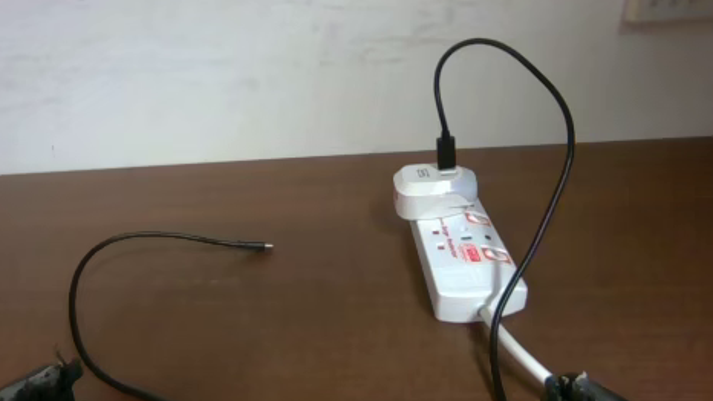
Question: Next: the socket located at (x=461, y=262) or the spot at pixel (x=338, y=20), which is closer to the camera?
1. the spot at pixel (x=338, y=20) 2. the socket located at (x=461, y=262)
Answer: 2

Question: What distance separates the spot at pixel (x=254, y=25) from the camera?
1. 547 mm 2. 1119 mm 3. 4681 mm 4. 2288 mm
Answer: 1

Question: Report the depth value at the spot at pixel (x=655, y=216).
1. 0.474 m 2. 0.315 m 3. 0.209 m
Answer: 1

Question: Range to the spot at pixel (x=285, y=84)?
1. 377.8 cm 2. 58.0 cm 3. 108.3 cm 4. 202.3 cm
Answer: 2

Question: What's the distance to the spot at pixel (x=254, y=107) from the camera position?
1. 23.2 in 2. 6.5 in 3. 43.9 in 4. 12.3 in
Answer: 1

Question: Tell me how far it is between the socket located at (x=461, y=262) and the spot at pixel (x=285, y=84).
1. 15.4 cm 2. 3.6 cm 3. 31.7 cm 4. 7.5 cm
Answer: 3

